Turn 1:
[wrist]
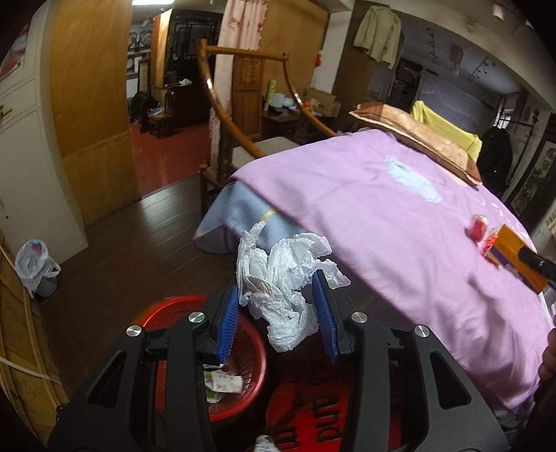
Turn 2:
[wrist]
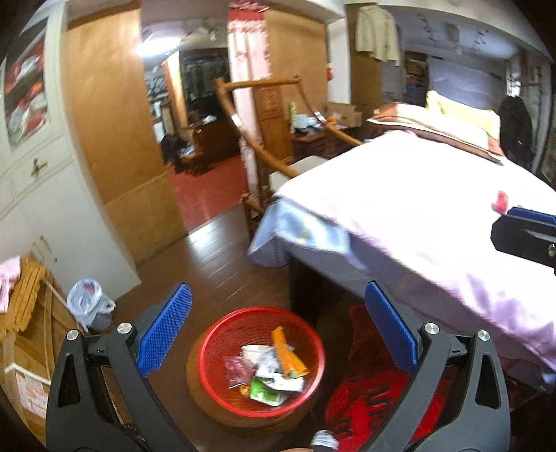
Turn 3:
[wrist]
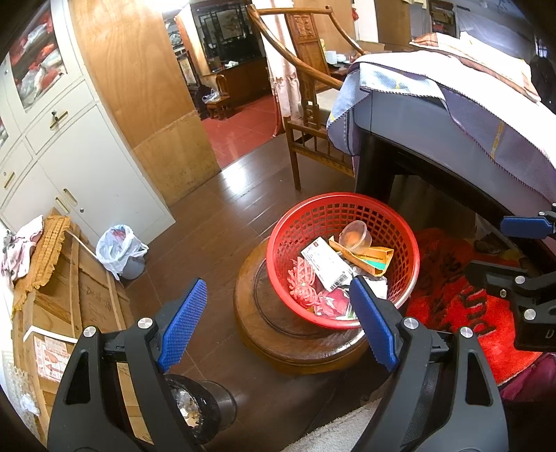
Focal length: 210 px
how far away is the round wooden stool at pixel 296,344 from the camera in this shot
353 mm

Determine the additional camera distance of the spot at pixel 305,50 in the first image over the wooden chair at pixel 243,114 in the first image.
892 mm

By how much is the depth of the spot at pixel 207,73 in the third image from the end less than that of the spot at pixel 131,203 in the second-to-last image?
618 mm

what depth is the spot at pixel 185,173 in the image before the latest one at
2904 mm

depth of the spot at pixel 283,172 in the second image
709 mm

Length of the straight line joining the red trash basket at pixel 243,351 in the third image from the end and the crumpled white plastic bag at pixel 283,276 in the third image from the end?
288 mm

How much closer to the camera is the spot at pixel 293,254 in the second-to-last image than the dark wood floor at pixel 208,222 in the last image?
788 mm

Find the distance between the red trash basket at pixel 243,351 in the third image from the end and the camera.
318 mm

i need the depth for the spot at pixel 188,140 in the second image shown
3123 mm

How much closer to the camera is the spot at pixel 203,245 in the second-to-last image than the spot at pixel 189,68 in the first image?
1201 mm

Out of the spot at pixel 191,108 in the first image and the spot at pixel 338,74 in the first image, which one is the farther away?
the spot at pixel 191,108 in the first image

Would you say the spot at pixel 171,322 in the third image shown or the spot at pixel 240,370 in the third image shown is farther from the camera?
the spot at pixel 240,370 in the third image shown

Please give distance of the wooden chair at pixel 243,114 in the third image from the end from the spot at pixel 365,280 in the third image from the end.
921 mm

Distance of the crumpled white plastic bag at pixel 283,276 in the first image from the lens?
113 mm

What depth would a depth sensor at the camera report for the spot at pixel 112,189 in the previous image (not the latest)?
1076 mm

